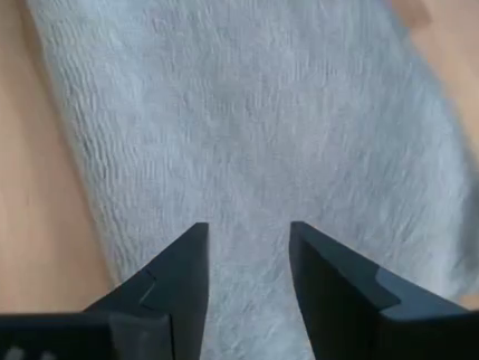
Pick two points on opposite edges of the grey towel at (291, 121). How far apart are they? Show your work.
Actual span ≈ 16.0 cm
Edges: (91, 204), (424, 67)
Span in pixels = √((424 − 91)² + (204 − 67)²) = 360 px
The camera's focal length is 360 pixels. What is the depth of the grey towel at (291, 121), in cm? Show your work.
Distance = focal length × actual span ÷ span in pixels = 360 × 16.0 ÷ 360 = 16.0 cm
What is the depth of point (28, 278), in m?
0.145
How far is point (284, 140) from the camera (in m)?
0.158
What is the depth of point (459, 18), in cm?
17.0
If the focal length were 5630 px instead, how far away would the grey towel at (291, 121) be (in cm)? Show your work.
Distance = focal length × actual span ÷ span in pixels = 5630 × 16.0 ÷ 360 = 250.2 cm
